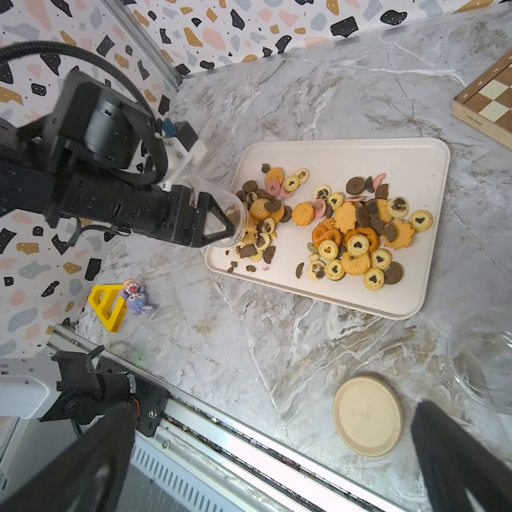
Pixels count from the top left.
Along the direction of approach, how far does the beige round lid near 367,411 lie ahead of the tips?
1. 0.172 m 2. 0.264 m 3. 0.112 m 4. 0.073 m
1
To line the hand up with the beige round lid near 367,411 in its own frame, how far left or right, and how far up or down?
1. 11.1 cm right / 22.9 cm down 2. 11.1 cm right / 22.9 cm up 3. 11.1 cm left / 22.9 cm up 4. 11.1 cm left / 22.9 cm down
1
